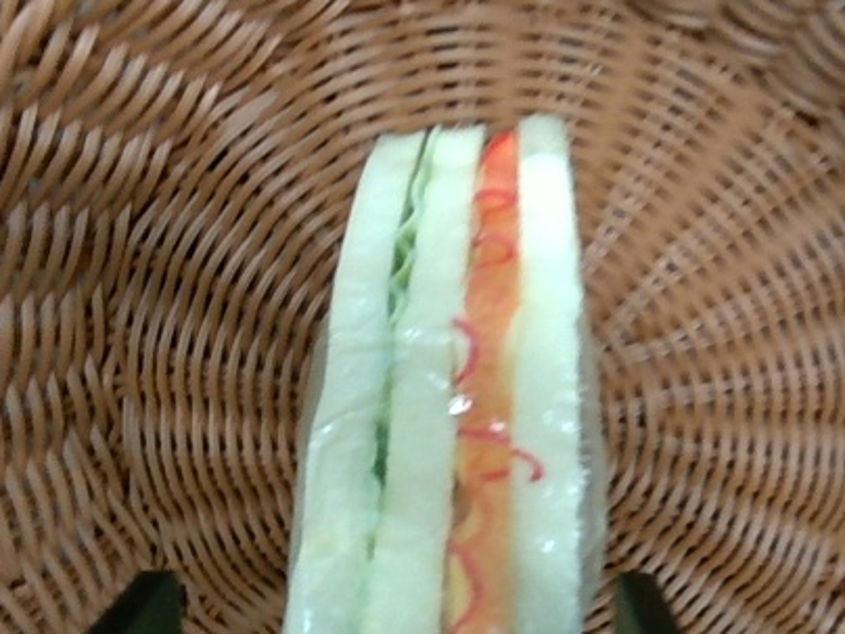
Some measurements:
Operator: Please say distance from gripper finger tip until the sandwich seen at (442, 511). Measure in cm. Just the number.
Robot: 3.6
